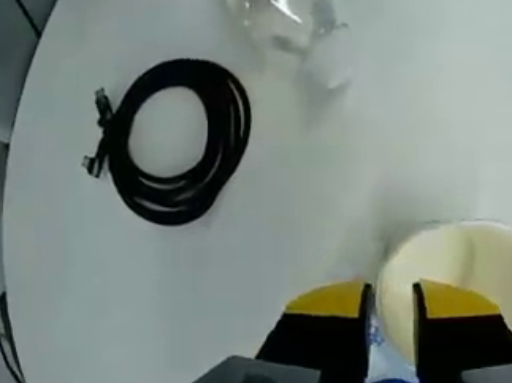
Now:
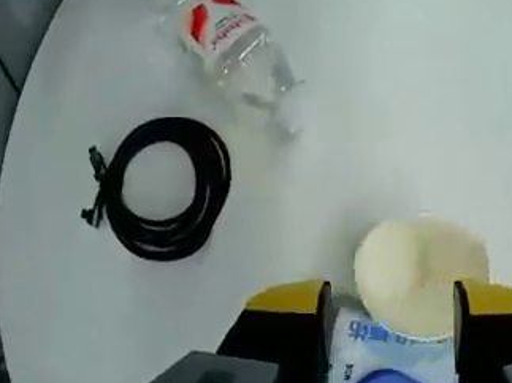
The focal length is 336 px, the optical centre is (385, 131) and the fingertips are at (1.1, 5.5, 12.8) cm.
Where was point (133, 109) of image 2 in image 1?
[149, 49]
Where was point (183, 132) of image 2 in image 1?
[198, 76]
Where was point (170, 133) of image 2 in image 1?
[184, 77]
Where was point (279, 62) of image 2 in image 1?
[321, 0]
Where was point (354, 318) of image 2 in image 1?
[374, 322]
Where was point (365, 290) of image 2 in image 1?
[387, 288]
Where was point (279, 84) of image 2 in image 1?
[318, 26]
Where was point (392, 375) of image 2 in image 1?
out of view
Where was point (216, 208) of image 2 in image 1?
[229, 166]
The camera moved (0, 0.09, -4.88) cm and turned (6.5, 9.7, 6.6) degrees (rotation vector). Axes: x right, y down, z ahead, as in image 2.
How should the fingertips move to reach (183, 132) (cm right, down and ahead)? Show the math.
Same point in image 1: (198, 76)
Lens distortion: too large to triangulate
Estimated depth ≈ 21.7 cm
Right of the camera ≈ -15.1 cm
Down from the camera ≈ 0.1 cm
Offset = (right, down, depth) - fingertips = (-15.1, 0.1, 21.7) - (1.1, 5.5, 12.8) = (-16.2, -5.4, 8.9) cm
If I closed now, would that point be between the fingertips? no
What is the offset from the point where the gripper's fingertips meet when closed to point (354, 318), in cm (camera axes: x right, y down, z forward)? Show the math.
Same point in image 1: (374, 322)
Lens distortion: large, but it mostly cancels out here
With the camera's turn undone = (374, 322) rotated by (-6.5, -9.7, -6.6) degrees = (340, 383)
Shift in y = 383 - 318 = 65 px
Pixels from centre = 383 - 131 = 252 px
Depth = (focal length * move down - pixels from centre * move ahead) / shift = (336 * 0.09 - 252 * (-4.88)) / 65 = (30.24 - (-1229.76)) / 65 = 1260 / 65 = 19.4 cm
Right of the camera ≈ -2.0 cm
Down from the camera ≈ 12.3 cm
Offset = (right, down, depth) - fingertips = (-2.0, 12.3, 19.4) - (1.1, 5.5, 12.8) = (-3.1, 6.8, 6.6) cm
If I closed now, would that point be between the fingertips? no
